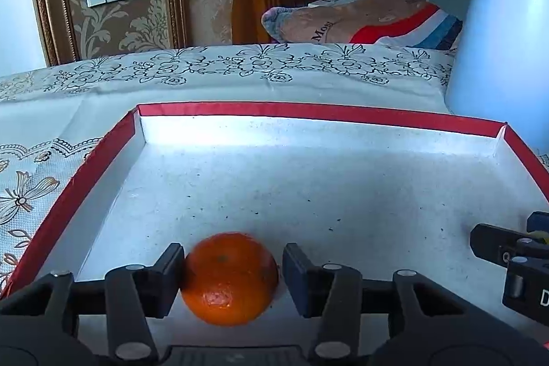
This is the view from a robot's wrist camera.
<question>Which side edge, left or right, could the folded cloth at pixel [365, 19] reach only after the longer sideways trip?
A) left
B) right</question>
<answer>A)</answer>
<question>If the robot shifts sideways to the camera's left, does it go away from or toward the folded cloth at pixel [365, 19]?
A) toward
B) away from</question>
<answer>B)</answer>
